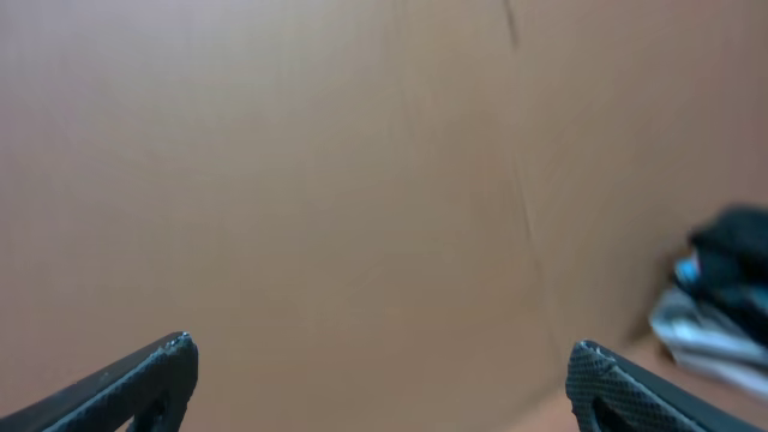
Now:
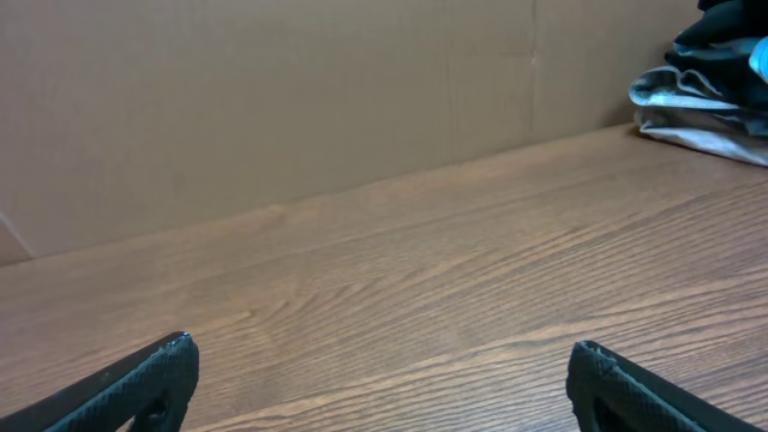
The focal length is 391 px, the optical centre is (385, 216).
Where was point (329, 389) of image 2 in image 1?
out of view
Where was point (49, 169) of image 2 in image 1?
out of view
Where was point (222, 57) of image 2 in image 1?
[252, 403]
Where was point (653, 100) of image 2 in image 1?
[679, 333]
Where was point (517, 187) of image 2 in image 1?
out of view
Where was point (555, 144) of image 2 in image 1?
hidden
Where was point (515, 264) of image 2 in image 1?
out of view
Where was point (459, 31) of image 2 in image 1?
[476, 309]
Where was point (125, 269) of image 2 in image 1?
out of view
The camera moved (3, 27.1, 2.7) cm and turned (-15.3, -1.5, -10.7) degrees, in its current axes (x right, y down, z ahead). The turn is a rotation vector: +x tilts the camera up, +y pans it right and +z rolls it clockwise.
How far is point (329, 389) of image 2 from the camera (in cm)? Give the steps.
Match in image 1: out of view, so can't triangulate
Depth by eye: about 29.4 cm
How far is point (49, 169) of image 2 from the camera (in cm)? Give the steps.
Match in image 1: out of view, so can't triangulate
Depth by eye: about 51.6 cm
